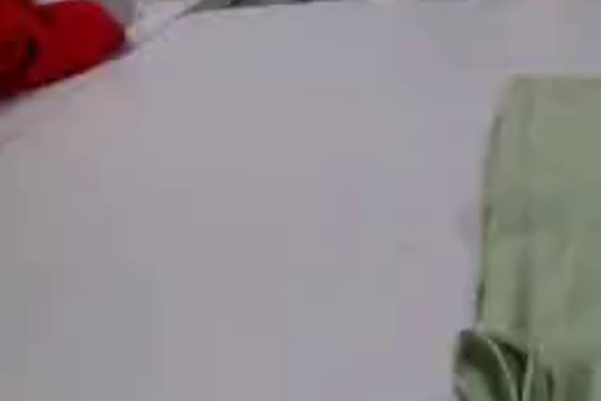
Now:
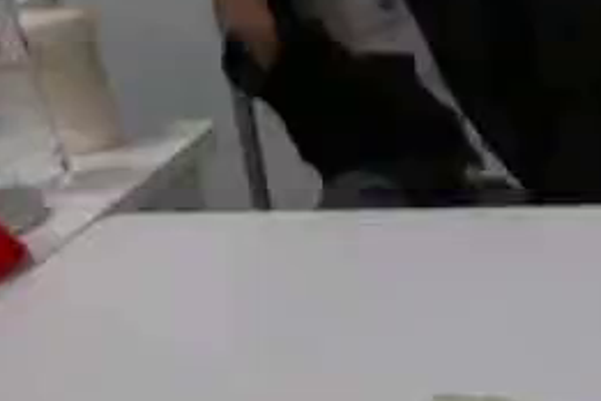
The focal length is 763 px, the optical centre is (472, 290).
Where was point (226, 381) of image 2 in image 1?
[303, 102]
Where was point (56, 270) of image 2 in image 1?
[153, 49]
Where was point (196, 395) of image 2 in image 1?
[280, 112]
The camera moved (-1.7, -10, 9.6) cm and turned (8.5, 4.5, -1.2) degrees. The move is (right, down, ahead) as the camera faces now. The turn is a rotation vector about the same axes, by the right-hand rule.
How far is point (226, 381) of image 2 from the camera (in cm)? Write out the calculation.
Same point in image 1: (303, 102)
Lens distortion: small
With the camera's turn undone = (303, 102) rotated by (-8.5, -4.5, 1.2) degrees = (247, 212)
Disparity in y = 212 − 381 = -169 px
Pixels from centre = 212 − 290 = -78 px
Depth = (focal length × move down − pixels from centre × move ahead) ÷ disparity = (763 × (-10) − (-78) × 9.6) ÷ (-169) = (-7630 − (-748.8)) ÷ (-169) = -6881.2 ÷ (-169) = 40.7 cm
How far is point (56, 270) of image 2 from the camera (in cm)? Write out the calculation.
Same point in image 1: (153, 49)
Lens distortion: small
With the camera's turn undone = (153, 49) rotated by (-8.5, -4.5, 1.2) degrees = (97, 155)
Disparity in y = 155 − 270 = -115 px
Pixels from centre = 155 − 290 = -135 px
Depth = (focal length × move down − pixels from centre × move ahead) ÷ disparity = (763 × (-10) − (-135) × 9.6) ÷ (-115) = (-7630 − (-1296)) ÷ (-115) = -6334 ÷ (-115) = 55.1 cm
